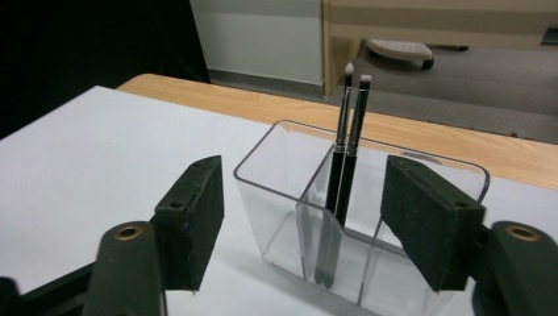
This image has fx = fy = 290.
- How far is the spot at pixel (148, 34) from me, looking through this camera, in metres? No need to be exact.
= 1.37
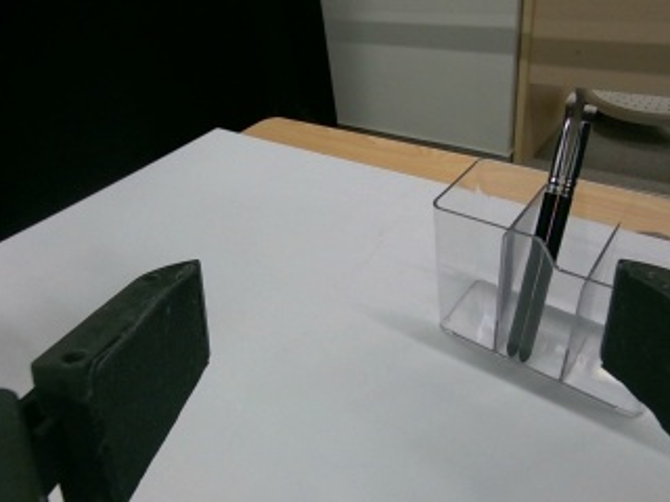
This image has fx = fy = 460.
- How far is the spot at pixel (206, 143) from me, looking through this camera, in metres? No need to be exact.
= 0.63
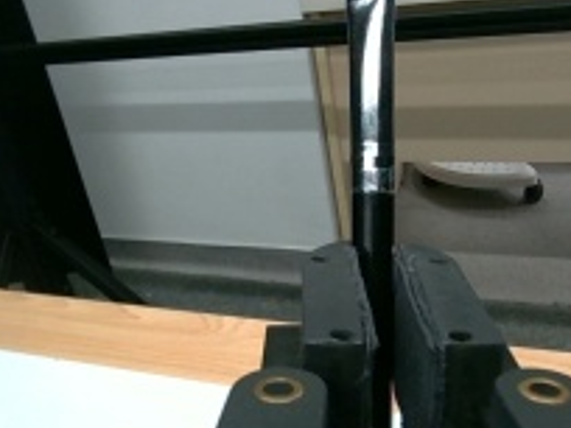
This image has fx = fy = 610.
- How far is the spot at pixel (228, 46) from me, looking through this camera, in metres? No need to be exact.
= 1.09
